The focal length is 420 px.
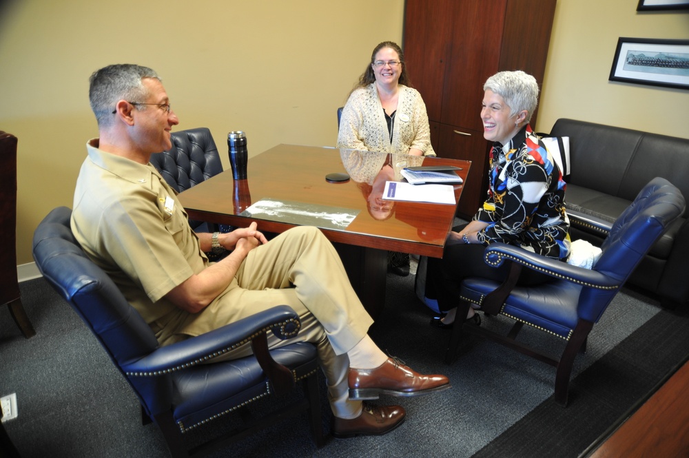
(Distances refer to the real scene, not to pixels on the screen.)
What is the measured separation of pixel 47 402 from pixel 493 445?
176 cm

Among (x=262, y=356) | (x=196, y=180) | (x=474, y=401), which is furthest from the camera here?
(x=196, y=180)

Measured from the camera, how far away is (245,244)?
1.51 meters

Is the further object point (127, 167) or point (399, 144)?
point (399, 144)

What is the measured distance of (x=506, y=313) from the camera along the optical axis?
1653mm

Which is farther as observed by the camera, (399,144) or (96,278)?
(399,144)

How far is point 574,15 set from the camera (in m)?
3.12

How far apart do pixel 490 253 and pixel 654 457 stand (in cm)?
75

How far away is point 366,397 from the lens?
4.67ft

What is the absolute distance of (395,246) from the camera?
1.38 metres

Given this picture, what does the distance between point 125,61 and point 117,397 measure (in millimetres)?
1964

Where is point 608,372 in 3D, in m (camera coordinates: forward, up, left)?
(1.88, -0.64, -1.17)

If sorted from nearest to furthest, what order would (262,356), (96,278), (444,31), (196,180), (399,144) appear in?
(96,278) → (262,356) → (196,180) → (399,144) → (444,31)

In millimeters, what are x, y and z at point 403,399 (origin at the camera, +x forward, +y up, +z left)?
(1713, -692, -239)

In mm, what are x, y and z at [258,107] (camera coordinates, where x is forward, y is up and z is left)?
(3221, 924, 659)

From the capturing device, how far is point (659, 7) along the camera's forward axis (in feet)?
8.88

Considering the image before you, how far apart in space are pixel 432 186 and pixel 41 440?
1.81 meters

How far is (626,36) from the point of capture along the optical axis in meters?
2.90

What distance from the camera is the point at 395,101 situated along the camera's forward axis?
2707 mm

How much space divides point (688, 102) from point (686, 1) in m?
0.61

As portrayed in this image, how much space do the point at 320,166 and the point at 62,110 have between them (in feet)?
5.20

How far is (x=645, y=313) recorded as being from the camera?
7.56 feet

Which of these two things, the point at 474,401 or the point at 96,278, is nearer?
the point at 96,278
